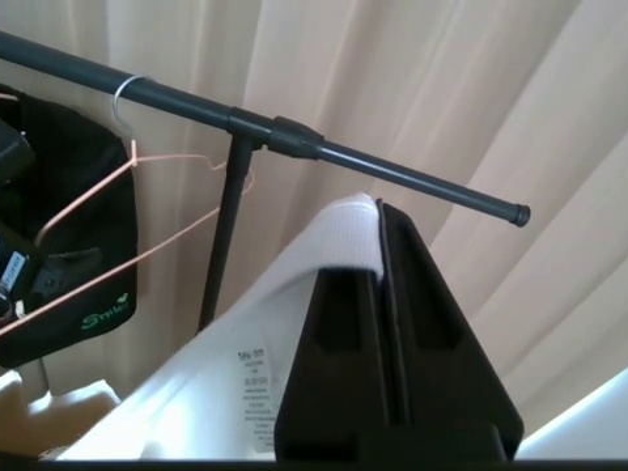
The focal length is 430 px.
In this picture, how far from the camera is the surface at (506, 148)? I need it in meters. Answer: approximately 0.678 m
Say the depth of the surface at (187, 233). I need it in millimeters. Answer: approximately 882 mm
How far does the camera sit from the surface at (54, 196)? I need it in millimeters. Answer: approximately 587 mm
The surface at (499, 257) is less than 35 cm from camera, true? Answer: no
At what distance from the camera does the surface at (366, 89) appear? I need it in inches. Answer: approximately 26.2 in
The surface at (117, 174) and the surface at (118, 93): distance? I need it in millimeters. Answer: approximately 258 mm
